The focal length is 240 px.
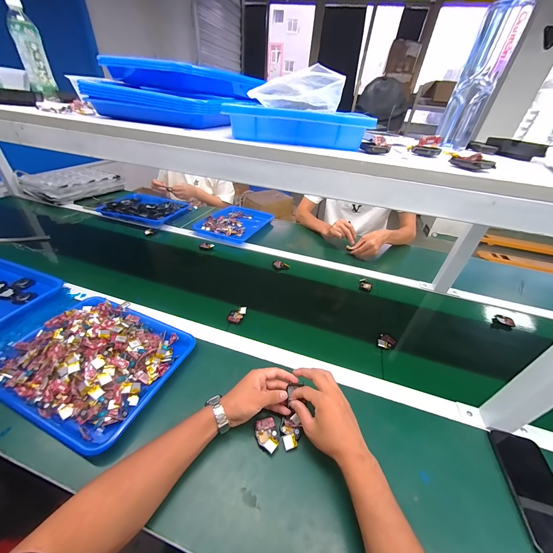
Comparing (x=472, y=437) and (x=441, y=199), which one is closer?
(x=441, y=199)

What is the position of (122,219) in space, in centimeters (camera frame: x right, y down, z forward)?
(-64.8, -24.1, 100.8)

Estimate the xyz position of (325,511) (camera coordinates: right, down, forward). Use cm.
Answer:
(6.9, 33.4, 34.2)

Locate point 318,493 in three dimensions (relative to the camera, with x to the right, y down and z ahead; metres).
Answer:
(0.062, 0.321, 0.356)

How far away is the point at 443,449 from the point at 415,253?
0.769 metres

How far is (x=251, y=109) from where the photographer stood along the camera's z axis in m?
0.333

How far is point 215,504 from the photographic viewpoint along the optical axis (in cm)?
34.2

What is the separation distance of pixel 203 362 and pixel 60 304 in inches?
16.99

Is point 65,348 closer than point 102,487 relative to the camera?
No

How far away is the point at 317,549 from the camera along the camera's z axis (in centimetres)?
31.5

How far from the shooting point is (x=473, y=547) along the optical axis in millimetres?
329

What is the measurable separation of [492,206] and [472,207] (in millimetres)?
19

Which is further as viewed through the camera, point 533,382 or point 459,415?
point 459,415

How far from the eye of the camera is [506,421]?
42.1 cm

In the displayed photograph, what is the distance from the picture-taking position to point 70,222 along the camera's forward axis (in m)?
1.123

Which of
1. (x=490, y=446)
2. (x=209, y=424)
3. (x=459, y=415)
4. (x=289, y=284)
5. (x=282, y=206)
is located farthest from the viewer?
(x=282, y=206)

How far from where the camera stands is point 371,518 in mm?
294

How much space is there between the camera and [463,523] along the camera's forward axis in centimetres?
34.6

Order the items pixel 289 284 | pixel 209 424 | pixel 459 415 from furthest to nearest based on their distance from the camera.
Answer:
pixel 289 284 → pixel 459 415 → pixel 209 424

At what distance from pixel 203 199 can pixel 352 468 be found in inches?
46.94

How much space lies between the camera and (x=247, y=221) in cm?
107.7

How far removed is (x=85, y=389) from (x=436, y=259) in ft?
3.810

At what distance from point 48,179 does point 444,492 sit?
1655 millimetres
